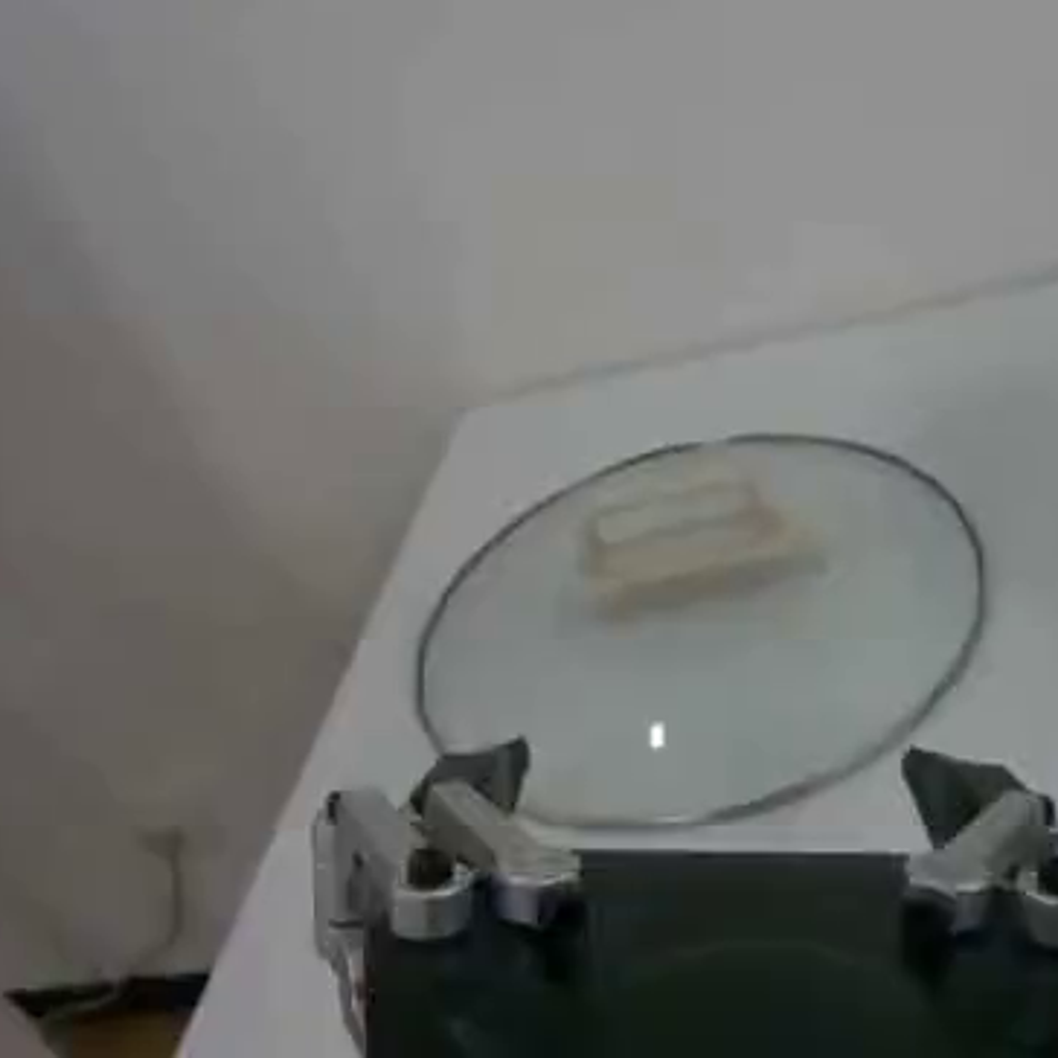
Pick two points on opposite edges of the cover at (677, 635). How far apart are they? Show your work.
Actual size ≈ 27.6 cm
Edge pixels: (417, 671), (982, 594)
Apparent size = √((982 - 417)² + (671 - 594)²) = 570 px
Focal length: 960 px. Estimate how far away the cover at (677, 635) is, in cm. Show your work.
Distance from the camera = focal length · actual size / apparent size = 960 · 27.6 / 570 = 46.5 cm
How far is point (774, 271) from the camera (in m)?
0.677
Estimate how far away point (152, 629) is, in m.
0.928
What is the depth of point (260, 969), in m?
0.359
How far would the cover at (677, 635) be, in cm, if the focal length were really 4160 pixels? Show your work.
Distance from the camera = focal length · actual size / apparent size = 4160 · 27.6 / 570 = 201.4 cm
